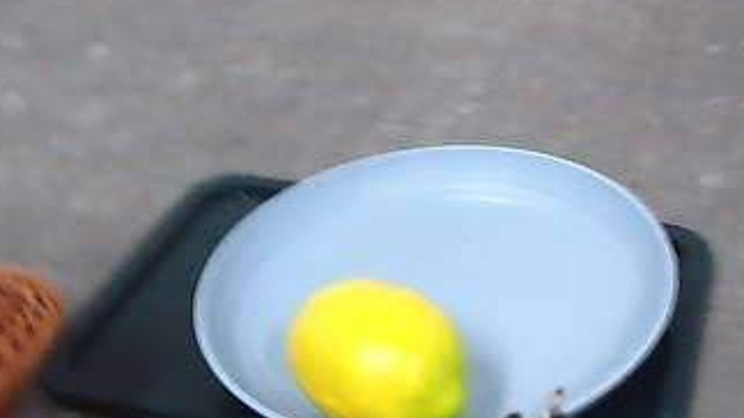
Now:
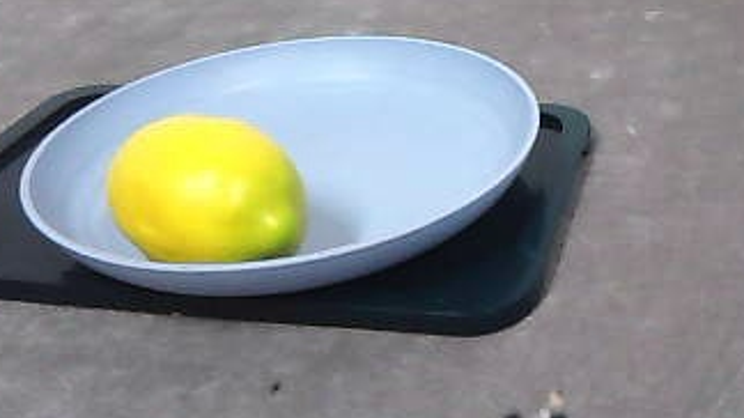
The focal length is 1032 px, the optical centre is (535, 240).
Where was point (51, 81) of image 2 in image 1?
[182, 160]
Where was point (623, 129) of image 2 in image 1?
[739, 254]
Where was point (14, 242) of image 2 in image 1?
[181, 368]
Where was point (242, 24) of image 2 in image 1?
[354, 93]
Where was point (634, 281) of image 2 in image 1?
out of view
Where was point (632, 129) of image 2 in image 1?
out of view
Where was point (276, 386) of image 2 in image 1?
out of view
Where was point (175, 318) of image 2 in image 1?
out of view
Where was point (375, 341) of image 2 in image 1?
out of view
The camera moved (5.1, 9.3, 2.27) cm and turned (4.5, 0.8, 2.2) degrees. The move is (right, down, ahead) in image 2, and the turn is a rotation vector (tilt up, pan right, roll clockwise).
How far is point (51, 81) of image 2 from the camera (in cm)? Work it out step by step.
Match in image 1: (182, 160)
Lens distortion: small
With the camera's turn undone = (182, 160) rotated by (-4.5, -0.8, -2.2) degrees = (165, 255)
Shift in y = 255 − 81 = 174 px
Pixels from centre = 255 − 240 = 15 px
Depth = (focal length × move down − pixels from centre × move ahead) / shift = (1032 × 9.3 − 15 × 2.27) / 174 = (9597.6 − 34.05) / 174 = 9563.55 / 174 = 55.0 cm
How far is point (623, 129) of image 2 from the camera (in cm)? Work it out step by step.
Match in image 1: (739, 254)
Lens distortion: small
With the camera's turn undone = (739, 254) rotated by (-4.5, -0.8, -2.2) degrees = (727, 328)
Shift in y = 328 − 129 = 199 px
Pixels from centre = 328 − 240 = 88 px
Depth = (focal length × move down − pixels from centre × move ahead) / shift = (1032 × 9.3 − 88 × 2.27) / 199 = (9597.6 − 199.76) / 199 = 9397.84 / 199 = 47.2 cm
